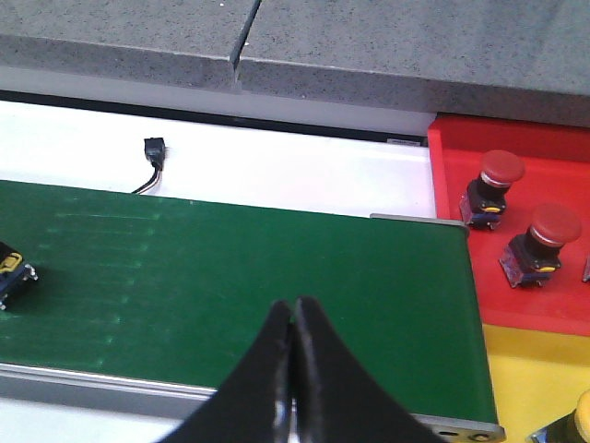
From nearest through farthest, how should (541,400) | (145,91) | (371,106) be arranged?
(541,400), (371,106), (145,91)

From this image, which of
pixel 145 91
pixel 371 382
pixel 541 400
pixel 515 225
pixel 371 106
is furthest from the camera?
pixel 145 91

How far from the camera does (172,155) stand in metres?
0.505

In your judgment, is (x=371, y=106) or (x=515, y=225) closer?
(x=515, y=225)

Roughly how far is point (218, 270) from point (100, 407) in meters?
0.127

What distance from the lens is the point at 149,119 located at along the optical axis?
1.784 ft

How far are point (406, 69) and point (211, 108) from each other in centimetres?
22.3

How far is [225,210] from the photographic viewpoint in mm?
364

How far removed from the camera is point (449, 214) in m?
0.421

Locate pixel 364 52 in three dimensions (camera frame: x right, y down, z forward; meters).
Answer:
(0.075, -0.165, 0.475)

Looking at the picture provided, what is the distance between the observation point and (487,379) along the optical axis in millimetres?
286

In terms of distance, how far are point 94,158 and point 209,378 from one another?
1.039 feet

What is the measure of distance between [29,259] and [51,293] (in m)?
0.037

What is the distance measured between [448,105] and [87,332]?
389 millimetres

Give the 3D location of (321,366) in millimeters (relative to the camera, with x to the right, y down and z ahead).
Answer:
(5, 28, 80)

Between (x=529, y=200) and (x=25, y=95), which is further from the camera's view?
(x=25, y=95)

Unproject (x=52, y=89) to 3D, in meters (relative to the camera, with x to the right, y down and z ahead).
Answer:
(-0.285, -0.143, 0.544)

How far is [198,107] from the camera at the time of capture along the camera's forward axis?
1.755ft

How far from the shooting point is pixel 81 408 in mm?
334

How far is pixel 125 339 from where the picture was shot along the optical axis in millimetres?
296

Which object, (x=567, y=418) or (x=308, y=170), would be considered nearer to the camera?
(x=567, y=418)

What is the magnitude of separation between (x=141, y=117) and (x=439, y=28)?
35.8cm

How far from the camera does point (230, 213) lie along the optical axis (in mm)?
363
